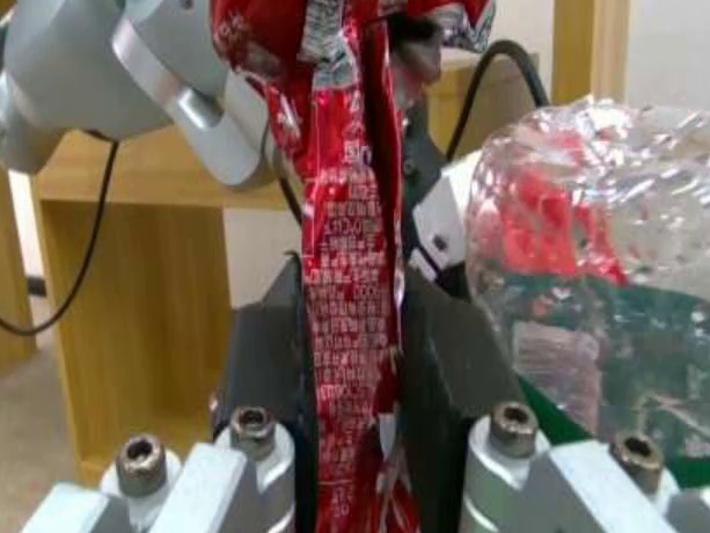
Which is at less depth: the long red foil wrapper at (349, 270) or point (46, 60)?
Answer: long red foil wrapper at (349, 270)
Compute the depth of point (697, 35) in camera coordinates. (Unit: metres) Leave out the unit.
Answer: 0.959
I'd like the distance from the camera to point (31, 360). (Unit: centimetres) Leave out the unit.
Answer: 134.8
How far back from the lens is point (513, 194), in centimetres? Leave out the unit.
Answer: 20.0
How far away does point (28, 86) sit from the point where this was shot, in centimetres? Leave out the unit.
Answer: 38.6
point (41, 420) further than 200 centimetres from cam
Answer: No.
